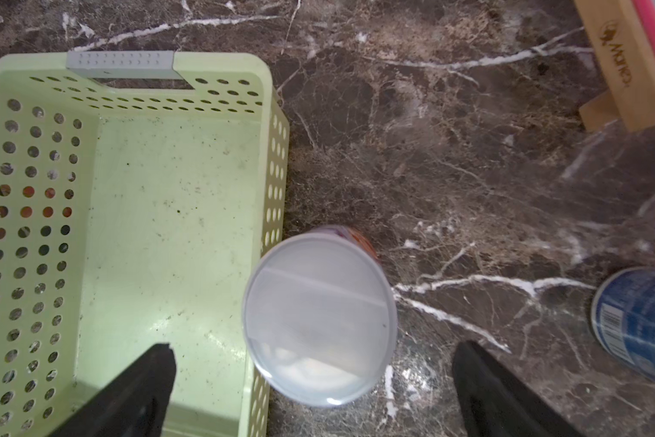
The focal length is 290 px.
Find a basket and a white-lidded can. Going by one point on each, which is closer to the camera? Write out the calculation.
Basket: at (35, 249), depth ≈ 22.8 cm
White-lidded can: at (320, 317), depth ≈ 12.0 cm
Depths: 12.0 < 22.8
Closer: white-lidded can
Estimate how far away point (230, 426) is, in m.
0.243
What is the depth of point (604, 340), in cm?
19.8
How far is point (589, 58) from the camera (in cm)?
21.5
